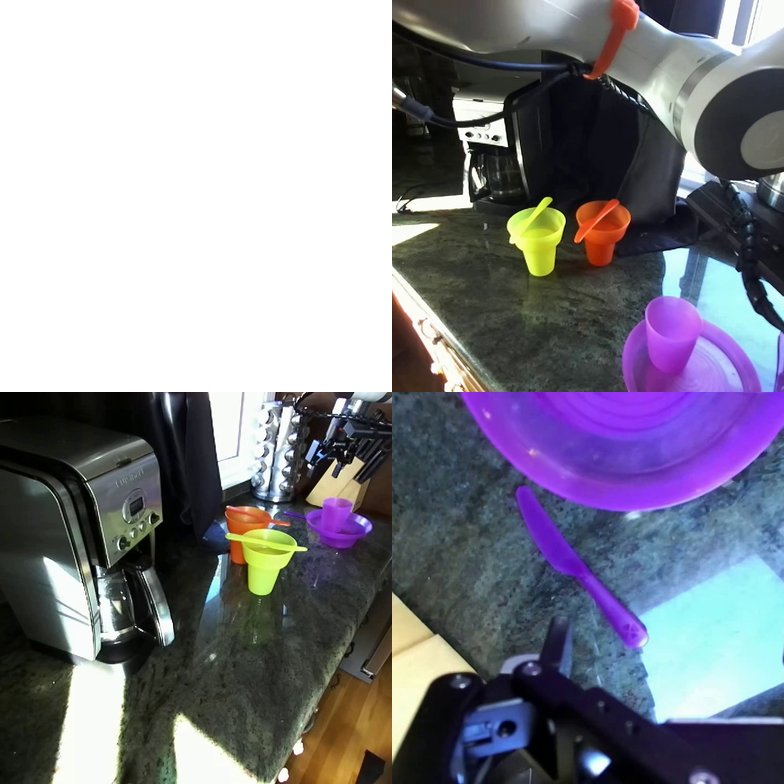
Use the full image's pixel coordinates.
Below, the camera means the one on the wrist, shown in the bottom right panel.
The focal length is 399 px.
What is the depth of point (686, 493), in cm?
23.1
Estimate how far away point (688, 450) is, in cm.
23.4
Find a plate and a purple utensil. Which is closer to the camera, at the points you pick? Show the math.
Plate: at (631, 487), depth ≈ 23.6 cm
Purple utensil: at (571, 561), depth ≈ 31.7 cm
Depths: 23.6 < 31.7
Closer to the camera: plate
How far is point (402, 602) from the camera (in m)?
0.328
